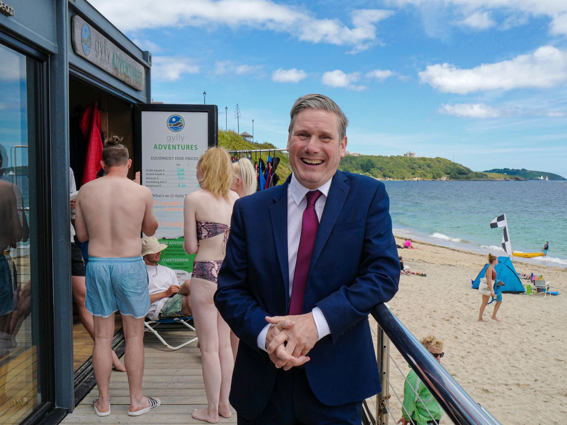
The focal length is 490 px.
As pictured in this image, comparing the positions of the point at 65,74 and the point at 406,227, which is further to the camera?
the point at 406,227

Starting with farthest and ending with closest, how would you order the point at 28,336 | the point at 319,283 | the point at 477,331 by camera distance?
the point at 477,331 → the point at 28,336 → the point at 319,283

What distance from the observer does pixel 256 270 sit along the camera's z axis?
1.52 m

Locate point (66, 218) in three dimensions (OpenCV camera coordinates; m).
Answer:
(-1.39, 0.04, 3.28)

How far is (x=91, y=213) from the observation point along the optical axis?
3210mm

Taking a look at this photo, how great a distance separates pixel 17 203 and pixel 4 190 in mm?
159

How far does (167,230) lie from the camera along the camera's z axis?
5303 mm

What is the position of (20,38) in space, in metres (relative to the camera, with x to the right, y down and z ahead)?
(-1.45, -0.96, 2.82)

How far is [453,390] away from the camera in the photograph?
1.08 meters

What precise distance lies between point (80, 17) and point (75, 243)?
1.88m

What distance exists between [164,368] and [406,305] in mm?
10821

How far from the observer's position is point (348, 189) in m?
1.54

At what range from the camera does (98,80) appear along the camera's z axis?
3.96 meters

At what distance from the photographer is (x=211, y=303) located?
128 inches

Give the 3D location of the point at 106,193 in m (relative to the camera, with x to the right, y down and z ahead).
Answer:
(-1.11, -0.12, 3.19)

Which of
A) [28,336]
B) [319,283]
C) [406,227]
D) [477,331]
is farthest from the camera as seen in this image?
[406,227]

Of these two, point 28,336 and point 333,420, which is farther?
point 28,336

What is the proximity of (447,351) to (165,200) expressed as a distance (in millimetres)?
7113

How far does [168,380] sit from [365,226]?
311 centimetres

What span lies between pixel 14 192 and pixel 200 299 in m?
1.24

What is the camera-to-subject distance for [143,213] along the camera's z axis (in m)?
3.32

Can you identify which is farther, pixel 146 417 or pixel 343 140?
pixel 146 417

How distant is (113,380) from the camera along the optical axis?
404 cm
